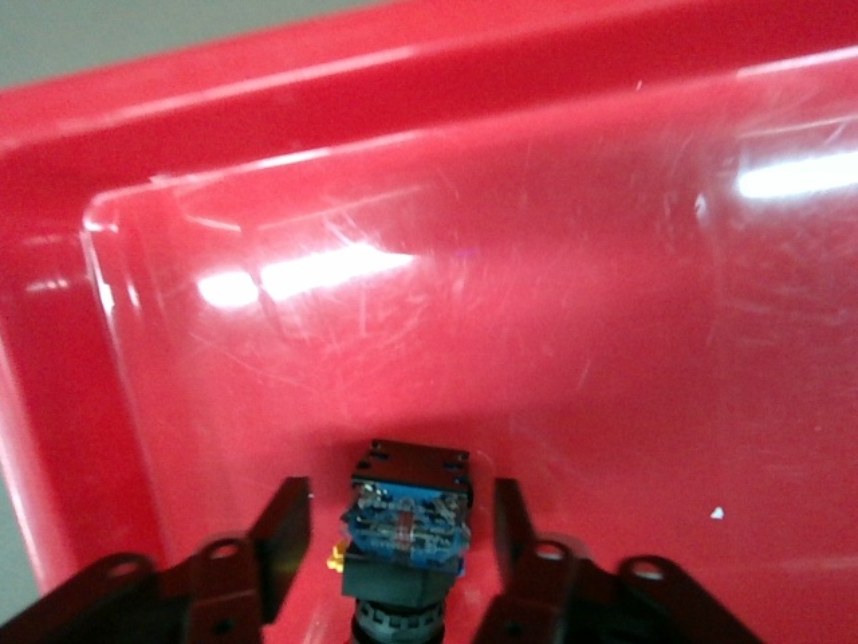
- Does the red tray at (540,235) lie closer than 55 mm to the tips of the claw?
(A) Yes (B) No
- (B)
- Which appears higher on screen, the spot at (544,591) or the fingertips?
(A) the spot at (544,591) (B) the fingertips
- (B)
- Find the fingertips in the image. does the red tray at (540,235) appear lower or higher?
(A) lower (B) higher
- (B)
